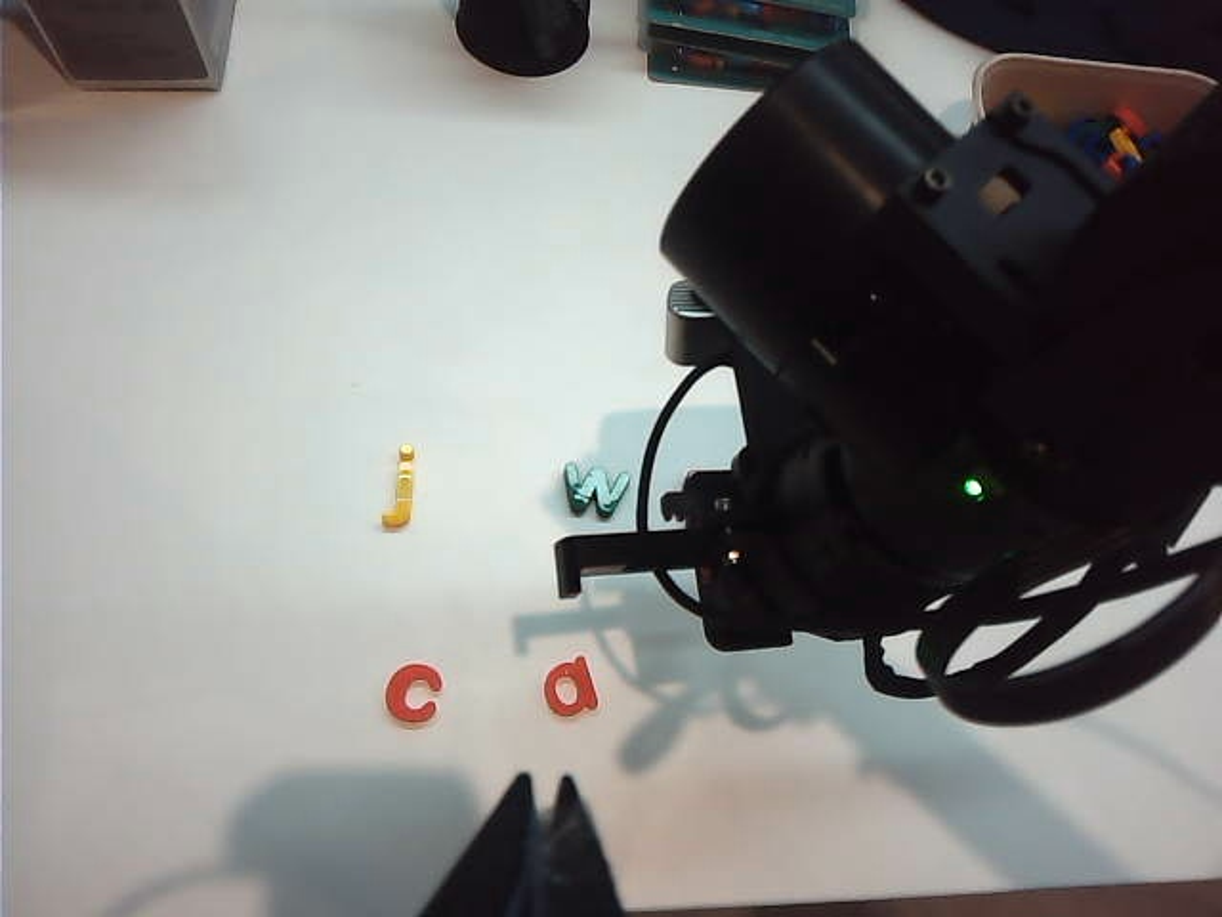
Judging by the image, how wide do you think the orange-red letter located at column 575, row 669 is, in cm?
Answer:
Best guess: 2.2 cm.
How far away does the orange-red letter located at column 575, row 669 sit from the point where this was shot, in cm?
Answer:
I'd estimate 38.3 cm.
